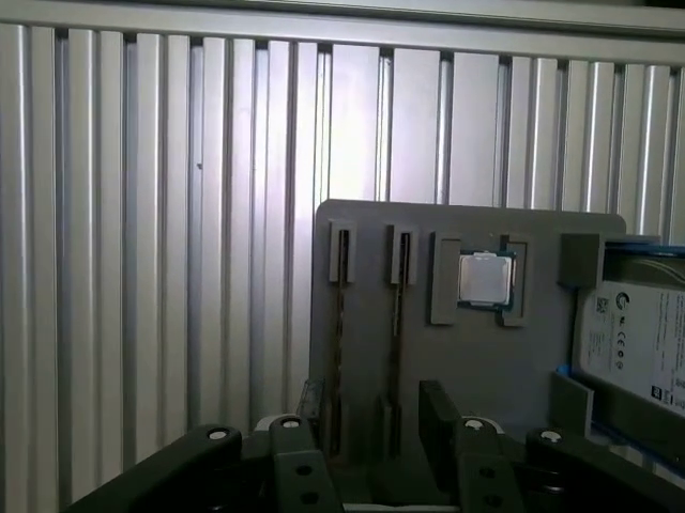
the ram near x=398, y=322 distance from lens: 0.268 meters.
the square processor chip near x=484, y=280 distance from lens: 0.264 meters.
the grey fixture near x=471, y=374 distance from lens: 0.275 meters.
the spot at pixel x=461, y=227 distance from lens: 0.268 meters.
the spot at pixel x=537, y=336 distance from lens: 0.276 meters.
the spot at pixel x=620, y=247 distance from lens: 0.237 meters.
